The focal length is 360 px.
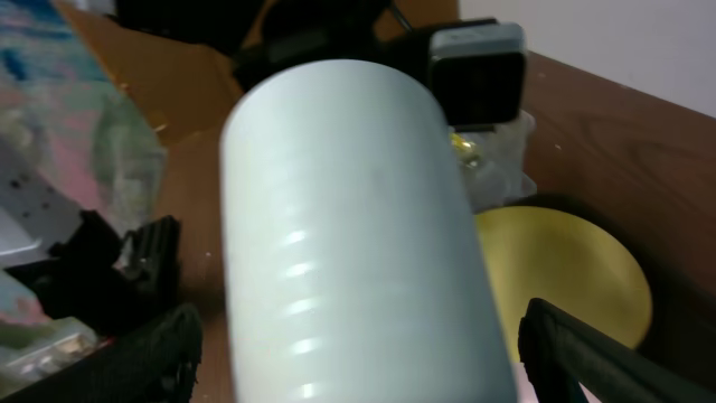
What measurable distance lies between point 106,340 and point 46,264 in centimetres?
12.2

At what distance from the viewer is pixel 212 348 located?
1.330 feet

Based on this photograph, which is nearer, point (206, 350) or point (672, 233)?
point (672, 233)

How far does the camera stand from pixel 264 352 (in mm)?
72

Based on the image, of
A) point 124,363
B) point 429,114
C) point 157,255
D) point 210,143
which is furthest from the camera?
point 210,143

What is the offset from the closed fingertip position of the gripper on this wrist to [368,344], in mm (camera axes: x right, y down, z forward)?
(3, -8, -29)

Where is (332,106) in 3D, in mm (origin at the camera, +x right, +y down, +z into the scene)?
(-5, -22, 86)

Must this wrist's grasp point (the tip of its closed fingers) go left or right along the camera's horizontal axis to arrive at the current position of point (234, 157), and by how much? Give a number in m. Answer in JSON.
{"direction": "left", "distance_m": 0.031}

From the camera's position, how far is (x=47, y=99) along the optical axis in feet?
2.757

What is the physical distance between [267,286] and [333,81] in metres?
0.051

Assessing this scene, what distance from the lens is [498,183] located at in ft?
1.511

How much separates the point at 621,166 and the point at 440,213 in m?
0.458

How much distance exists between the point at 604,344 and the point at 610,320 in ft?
0.945

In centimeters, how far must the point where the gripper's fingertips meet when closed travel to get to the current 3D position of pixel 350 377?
3.1

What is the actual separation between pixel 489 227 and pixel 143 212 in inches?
38.08

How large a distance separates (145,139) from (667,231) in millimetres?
1102

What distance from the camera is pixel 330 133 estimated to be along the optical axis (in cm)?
8.3

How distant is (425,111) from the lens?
0.095 m

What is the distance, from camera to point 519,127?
368mm

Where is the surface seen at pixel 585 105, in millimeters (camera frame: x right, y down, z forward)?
(342, -139, 533)

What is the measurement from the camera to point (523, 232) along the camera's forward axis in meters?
0.384

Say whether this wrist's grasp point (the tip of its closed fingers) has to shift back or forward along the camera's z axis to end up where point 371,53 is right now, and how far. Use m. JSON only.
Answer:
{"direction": "forward", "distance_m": 0.058}

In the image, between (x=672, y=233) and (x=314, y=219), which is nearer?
(x=314, y=219)

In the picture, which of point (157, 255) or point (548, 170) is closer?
point (548, 170)

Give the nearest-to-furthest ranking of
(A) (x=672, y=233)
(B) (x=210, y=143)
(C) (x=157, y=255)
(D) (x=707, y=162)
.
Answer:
(A) (x=672, y=233), (D) (x=707, y=162), (C) (x=157, y=255), (B) (x=210, y=143)

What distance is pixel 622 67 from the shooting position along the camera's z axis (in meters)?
0.526

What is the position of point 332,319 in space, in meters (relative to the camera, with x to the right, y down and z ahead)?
(-0.004, 0.022, 0.068)
